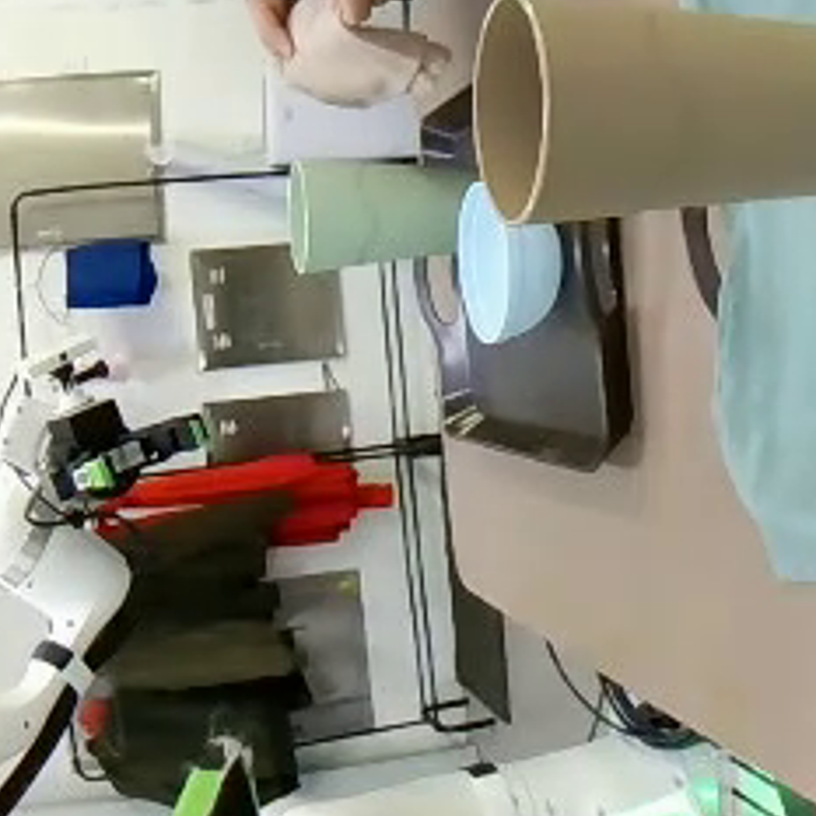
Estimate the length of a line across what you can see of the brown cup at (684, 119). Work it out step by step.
Real size: about 7.1 cm
Endpoints: (684, 12), (684, 204)
Size in the image = 204 - 12 = 192 px
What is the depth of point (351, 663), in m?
4.573
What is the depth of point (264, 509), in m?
4.230
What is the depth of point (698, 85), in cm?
43.9
